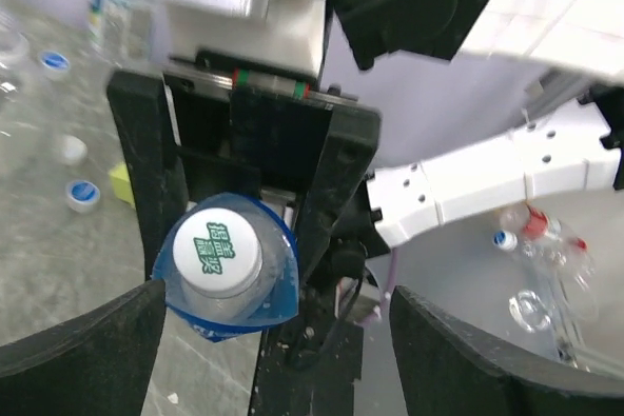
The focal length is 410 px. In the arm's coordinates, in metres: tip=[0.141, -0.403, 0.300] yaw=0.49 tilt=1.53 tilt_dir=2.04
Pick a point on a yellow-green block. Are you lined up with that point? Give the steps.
Yellow-green block: pixel (119, 182)
Where the gripper would land if it went straight down: (245, 329)
Offset right in the picture ~ -0.089 m
Offset up in the picture ~ 0.230 m
Picture right, in the arm's axes = (cos(yaw), sin(yaw)) = (cos(0.49), sin(0.49)) = (0.882, 0.471)
Picture up, in the arm's axes = (-sin(yaw), cos(yaw)) = (-0.471, 0.882)
Move = offset right * picture right + offset up * picture up = -0.089 * (0.882, 0.471) + 0.230 * (-0.471, 0.882) = (-0.187, 0.161) m
New position = tip + move = (0.141, -0.403) + (-0.187, 0.161) = (-0.046, -0.242) m
Distance to move = sqrt((-0.187)**2 + 0.161**2) = 0.247 m
Lined up (within 0.02 m)? 0.247 >= 0.02, so no
